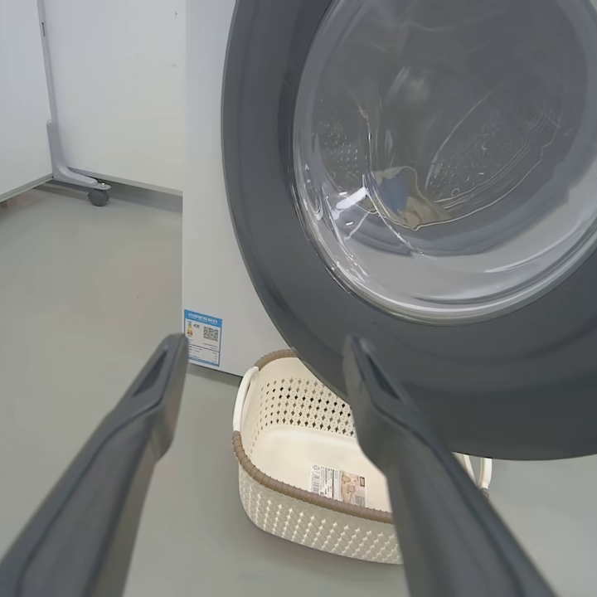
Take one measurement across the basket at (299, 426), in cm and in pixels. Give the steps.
Actual size ≈ 24.8 cm
Endpoints: (284, 350), (325, 551)
Size in pixels = √((325 - 284)² + (551 - 350)²) = 205 px
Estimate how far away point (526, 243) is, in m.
0.464
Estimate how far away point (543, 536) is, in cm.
53.4
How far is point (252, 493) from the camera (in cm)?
44.2
